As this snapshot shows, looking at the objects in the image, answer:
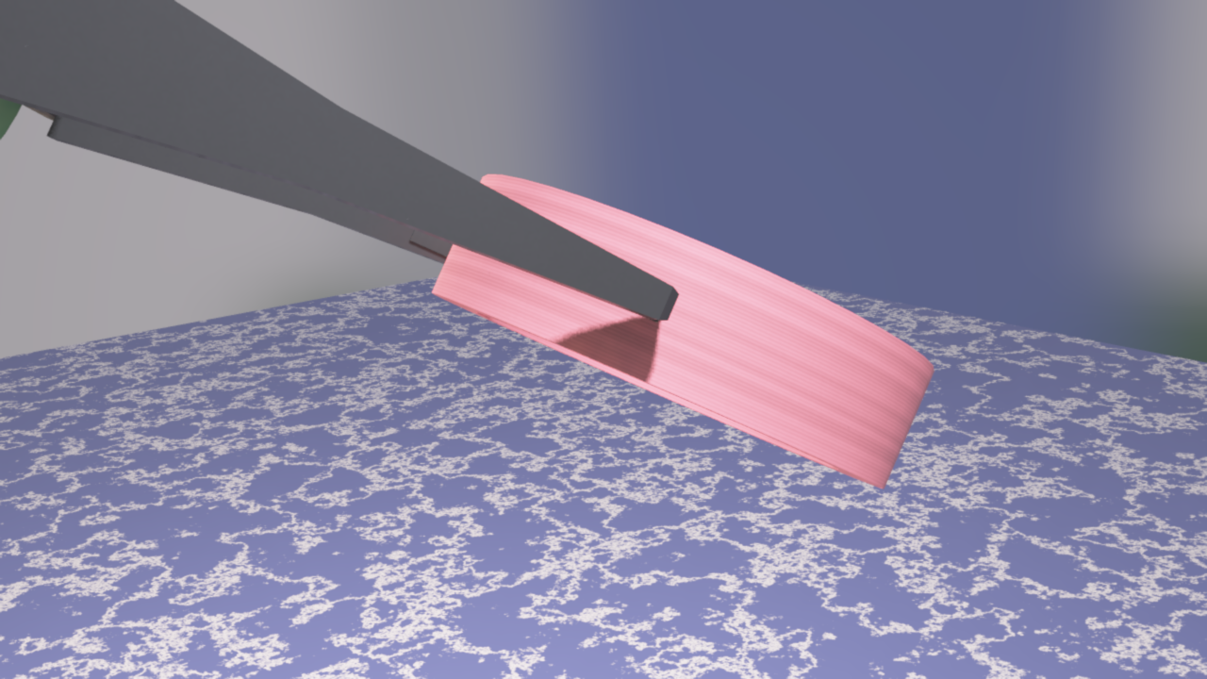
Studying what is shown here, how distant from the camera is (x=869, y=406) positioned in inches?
8.96

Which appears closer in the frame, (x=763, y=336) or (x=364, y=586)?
(x=763, y=336)

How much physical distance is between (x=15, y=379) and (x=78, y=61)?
4554mm

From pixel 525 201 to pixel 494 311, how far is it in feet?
0.066

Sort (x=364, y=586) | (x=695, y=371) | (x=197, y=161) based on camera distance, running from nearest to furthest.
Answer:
1. (x=695, y=371)
2. (x=197, y=161)
3. (x=364, y=586)

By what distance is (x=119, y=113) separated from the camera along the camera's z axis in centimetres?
18.4

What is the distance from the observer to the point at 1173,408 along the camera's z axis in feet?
11.701

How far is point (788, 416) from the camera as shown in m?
0.218

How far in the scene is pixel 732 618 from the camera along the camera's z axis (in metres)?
2.501

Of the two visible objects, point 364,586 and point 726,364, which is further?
point 364,586

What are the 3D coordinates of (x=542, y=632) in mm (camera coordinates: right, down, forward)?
(-112, 540, 2478)

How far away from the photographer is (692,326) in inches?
8.43

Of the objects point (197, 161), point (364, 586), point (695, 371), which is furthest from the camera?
point (364, 586)

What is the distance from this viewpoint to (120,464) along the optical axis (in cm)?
349.3

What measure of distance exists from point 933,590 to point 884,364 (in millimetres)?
2467

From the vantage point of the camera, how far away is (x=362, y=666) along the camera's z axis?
7.813 feet

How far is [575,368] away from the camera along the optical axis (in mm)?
4196

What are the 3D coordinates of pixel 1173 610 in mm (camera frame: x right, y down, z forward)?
(1041, 495, 2455)

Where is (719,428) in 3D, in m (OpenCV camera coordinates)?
(0.307, 0.236, 3.568)

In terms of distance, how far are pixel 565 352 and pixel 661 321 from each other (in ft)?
0.264

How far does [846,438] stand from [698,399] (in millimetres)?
29
